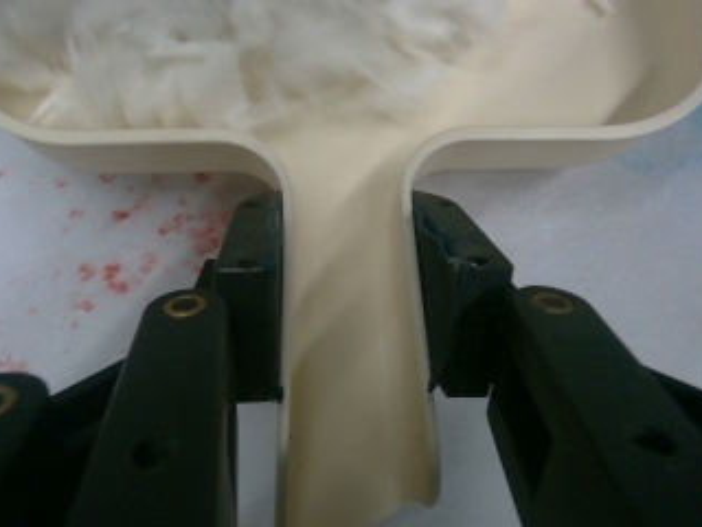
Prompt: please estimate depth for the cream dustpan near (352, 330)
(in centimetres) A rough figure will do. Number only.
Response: 10

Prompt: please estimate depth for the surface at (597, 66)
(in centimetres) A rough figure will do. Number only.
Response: 13

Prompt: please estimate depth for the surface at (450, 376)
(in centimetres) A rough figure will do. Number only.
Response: 8

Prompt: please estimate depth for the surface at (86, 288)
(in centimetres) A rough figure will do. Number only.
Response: 12

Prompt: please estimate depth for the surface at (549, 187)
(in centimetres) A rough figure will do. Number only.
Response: 14

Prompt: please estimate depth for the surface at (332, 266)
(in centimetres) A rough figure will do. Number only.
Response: 10

